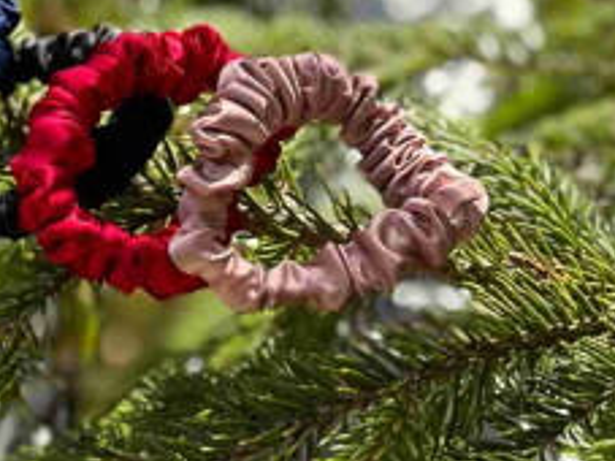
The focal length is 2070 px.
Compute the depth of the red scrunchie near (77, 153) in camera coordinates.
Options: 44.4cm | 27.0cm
44.4cm
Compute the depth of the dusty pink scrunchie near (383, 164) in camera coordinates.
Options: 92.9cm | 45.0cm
45.0cm
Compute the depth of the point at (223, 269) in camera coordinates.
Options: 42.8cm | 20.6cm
42.8cm
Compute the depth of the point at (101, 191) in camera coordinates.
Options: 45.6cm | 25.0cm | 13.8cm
45.6cm
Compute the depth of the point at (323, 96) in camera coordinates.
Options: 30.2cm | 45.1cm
45.1cm
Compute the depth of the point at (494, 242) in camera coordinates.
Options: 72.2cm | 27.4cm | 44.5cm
44.5cm
